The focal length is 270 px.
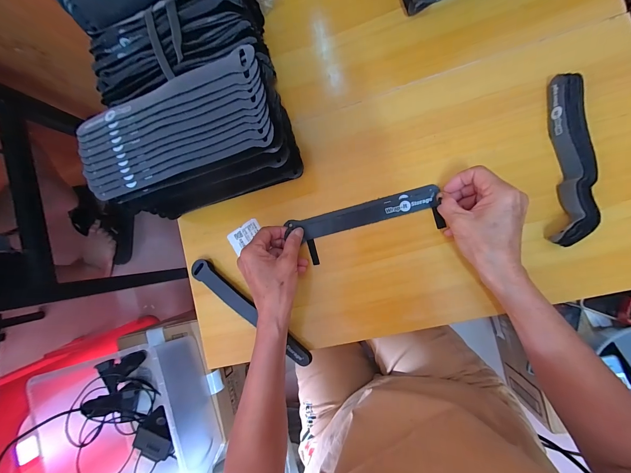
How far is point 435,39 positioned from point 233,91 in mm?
263

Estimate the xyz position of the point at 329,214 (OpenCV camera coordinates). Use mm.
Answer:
(18, -28, 348)

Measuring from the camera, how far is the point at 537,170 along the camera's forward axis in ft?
1.034

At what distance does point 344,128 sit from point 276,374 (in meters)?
0.312

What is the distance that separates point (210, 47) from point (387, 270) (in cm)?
33.2

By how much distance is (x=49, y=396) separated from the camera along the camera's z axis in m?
0.548

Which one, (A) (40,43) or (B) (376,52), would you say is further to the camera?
(A) (40,43)

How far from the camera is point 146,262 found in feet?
3.470

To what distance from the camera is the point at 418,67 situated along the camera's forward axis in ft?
1.099

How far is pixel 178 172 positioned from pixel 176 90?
7.5 cm

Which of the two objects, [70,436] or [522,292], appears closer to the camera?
[522,292]

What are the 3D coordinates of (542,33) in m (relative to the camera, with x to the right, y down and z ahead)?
(0.272, -0.243, 0.322)

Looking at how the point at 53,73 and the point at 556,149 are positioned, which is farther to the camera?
the point at 53,73

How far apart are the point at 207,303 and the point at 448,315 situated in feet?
1.055

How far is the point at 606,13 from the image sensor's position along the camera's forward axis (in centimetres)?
30.7

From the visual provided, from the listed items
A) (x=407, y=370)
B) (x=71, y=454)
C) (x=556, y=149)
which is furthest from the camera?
(x=71, y=454)

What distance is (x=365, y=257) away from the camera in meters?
0.344

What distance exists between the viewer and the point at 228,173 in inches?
11.37

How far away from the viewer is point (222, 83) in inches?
9.84

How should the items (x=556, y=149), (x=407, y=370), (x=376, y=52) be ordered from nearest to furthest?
(x=556, y=149) → (x=376, y=52) → (x=407, y=370)

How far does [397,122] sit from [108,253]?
110.4 centimetres

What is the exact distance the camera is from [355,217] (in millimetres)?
345

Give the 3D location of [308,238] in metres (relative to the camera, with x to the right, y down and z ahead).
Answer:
(-0.009, 0.003, 0.346)
